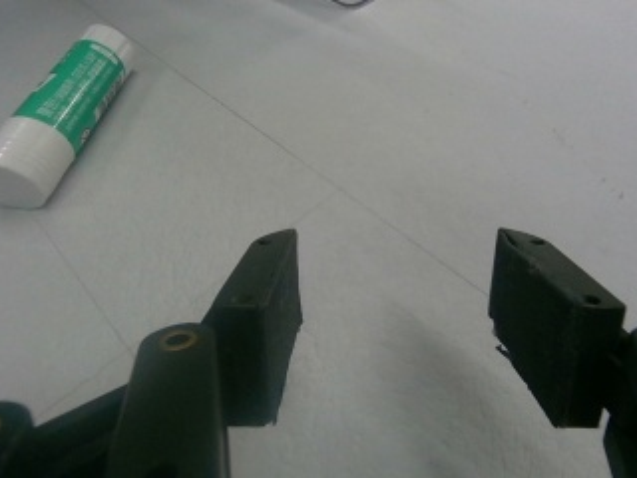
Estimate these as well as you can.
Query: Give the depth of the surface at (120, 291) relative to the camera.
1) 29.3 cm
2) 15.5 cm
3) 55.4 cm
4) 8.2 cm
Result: 2) 15.5 cm
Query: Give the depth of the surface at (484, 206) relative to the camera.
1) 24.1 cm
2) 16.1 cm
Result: 2) 16.1 cm
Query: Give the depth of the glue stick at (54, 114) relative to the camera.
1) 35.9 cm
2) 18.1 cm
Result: 2) 18.1 cm
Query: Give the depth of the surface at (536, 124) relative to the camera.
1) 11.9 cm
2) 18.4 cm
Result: 2) 18.4 cm
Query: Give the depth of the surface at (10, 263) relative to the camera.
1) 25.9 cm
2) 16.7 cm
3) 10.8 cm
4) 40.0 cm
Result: 2) 16.7 cm
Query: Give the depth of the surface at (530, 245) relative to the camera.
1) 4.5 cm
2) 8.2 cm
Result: 2) 8.2 cm
